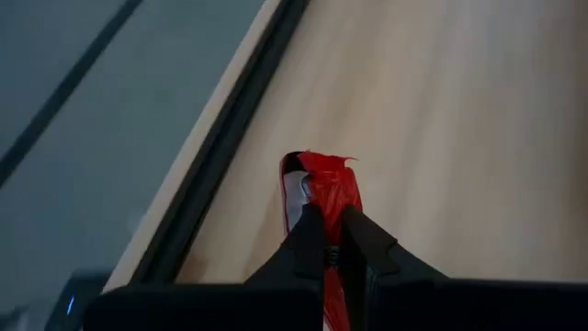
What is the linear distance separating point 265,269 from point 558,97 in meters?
0.291

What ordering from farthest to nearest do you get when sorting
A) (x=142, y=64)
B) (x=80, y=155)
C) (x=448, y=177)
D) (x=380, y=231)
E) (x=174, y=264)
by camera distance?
(x=142, y=64) → (x=80, y=155) → (x=448, y=177) → (x=174, y=264) → (x=380, y=231)

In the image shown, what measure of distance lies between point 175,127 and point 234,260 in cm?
95.4

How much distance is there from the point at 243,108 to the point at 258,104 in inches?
0.80

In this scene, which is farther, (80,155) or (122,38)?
(122,38)

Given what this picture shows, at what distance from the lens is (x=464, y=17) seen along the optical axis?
263 mm

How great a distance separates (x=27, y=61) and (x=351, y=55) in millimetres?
1418

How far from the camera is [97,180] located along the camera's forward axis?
967 mm

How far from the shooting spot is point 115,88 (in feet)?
3.532

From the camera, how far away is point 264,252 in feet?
0.644

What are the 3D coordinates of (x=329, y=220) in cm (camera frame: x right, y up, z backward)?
(1.0, -1.6, -9.3)

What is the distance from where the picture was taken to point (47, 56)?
3.705ft

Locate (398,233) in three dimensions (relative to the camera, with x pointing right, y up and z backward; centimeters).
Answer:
(6.9, -4.5, -20.1)

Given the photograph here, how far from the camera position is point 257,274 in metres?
0.061

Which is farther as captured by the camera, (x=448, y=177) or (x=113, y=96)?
(x=113, y=96)

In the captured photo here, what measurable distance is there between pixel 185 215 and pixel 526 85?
0.928ft

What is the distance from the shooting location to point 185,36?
3.817ft

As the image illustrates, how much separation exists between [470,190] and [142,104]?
1118 millimetres

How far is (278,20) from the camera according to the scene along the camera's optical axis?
0.243 m

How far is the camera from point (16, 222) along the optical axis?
3.035 feet

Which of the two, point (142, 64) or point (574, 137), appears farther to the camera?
point (142, 64)

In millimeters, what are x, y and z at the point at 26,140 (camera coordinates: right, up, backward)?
(-928, 96, -1012)

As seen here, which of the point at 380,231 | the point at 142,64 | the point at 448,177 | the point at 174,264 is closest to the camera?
the point at 380,231
